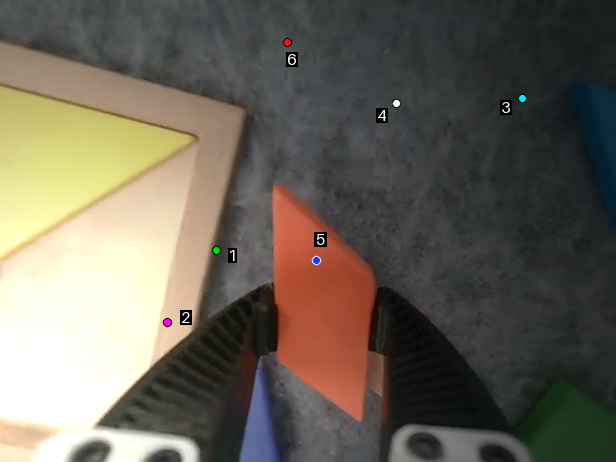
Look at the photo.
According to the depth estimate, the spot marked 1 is 13 centimetres from the camera.
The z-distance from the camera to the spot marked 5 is 11 centimetres.
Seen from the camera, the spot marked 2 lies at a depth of 13 centimetres.
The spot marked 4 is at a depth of 12 centimetres.
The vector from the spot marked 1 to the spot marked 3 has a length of 10 centimetres.
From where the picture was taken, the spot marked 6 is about 12 centimetres away.
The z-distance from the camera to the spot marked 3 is 12 centimetres.
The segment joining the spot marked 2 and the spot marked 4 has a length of 9 centimetres.
